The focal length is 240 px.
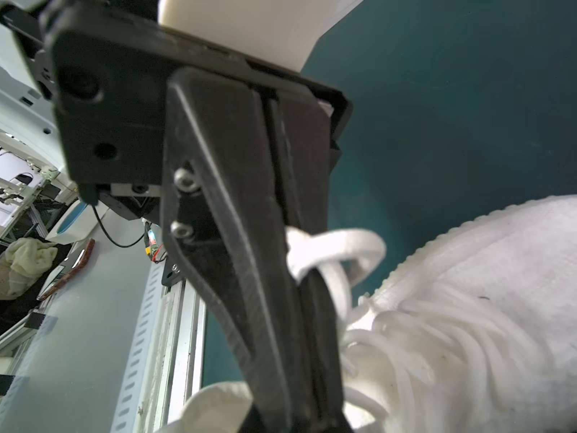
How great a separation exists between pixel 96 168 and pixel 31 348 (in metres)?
0.69

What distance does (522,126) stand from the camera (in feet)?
0.62

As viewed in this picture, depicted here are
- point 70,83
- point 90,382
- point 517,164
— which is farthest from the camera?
point 90,382

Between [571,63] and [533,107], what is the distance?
4.7 centimetres

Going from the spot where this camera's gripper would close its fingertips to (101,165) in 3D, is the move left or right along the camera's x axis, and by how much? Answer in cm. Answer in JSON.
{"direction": "left", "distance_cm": 6.1}

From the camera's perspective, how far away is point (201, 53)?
0.07 meters

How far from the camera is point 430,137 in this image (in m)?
0.23

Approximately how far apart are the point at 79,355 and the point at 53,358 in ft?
0.33

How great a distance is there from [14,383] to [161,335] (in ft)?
1.42

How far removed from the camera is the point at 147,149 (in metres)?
0.08

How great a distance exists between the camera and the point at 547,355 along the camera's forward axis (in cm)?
9.9

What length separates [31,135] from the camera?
0.25m

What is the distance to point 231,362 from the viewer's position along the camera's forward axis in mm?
227

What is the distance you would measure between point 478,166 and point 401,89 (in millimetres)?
139

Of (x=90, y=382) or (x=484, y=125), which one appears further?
(x=90, y=382)

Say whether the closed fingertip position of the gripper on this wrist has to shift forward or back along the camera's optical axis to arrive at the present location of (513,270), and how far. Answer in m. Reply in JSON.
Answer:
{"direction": "forward", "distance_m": 0.030}

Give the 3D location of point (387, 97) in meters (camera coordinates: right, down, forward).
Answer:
(0.120, -0.134, 0.292)

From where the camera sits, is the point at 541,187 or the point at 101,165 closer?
the point at 101,165

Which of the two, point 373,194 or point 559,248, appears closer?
point 559,248

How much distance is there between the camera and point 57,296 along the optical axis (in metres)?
0.58

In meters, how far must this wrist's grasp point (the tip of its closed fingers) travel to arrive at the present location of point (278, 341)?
0.05

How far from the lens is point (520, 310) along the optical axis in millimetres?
114

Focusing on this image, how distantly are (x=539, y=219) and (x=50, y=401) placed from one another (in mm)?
597

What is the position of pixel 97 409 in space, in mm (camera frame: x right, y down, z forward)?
(-231, 217, 296)

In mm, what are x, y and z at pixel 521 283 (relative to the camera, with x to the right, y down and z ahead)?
(115, 31, 120)

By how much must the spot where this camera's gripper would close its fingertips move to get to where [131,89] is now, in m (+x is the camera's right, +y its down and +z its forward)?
(-0.042, -0.081, -0.032)

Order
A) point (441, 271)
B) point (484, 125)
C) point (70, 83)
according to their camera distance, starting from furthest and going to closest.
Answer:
point (484, 125)
point (441, 271)
point (70, 83)
